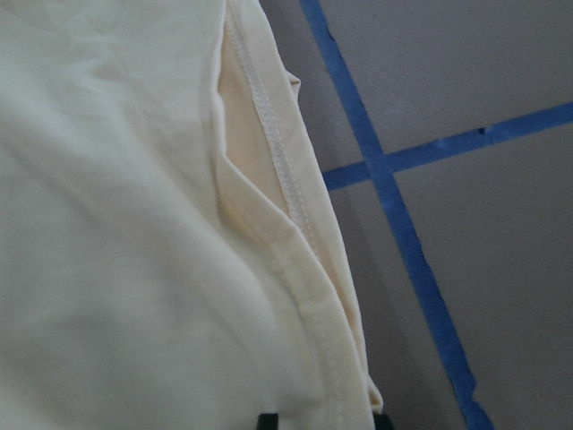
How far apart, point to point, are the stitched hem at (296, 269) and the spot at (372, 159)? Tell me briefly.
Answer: ~0.065 metres
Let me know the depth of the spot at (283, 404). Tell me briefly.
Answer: About 0.153 metres.
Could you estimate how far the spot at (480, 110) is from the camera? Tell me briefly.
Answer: It's roughly 0.197 metres from the lens.
